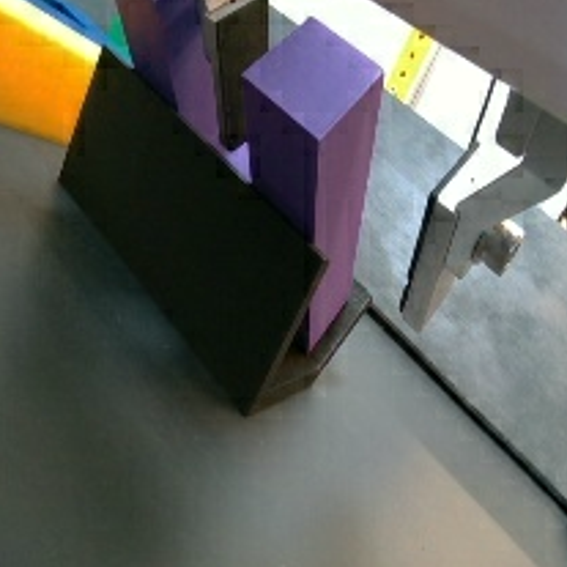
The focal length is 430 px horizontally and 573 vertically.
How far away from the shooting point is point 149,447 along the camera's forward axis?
110 mm

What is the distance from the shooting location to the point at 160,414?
0.397ft

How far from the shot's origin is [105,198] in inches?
6.95

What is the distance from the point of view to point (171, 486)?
10.5 cm

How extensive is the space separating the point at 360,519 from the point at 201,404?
6.0 cm

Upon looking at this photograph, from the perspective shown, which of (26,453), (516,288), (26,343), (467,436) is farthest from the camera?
(516,288)

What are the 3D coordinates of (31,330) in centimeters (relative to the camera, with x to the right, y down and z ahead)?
(-6.7, 0.9, 11.5)

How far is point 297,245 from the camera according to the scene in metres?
0.14

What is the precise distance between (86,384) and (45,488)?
2.9 centimetres

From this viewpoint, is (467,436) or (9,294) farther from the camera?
(467,436)

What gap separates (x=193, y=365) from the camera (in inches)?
5.87

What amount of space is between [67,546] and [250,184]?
0.314 feet

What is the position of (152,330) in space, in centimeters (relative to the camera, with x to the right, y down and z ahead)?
(-4.5, 1.2, 15.0)

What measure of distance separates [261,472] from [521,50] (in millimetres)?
105

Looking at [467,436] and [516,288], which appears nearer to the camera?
[467,436]

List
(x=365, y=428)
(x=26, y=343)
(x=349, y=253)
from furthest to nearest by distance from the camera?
(x=365, y=428) > (x=349, y=253) > (x=26, y=343)

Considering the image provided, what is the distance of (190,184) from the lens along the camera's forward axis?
0.16m

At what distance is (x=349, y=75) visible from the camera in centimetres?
12.3

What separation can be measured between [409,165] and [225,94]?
12.65 inches

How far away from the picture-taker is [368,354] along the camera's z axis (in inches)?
11.10

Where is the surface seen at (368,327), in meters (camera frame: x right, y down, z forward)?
(0.067, 0.026, 0.334)
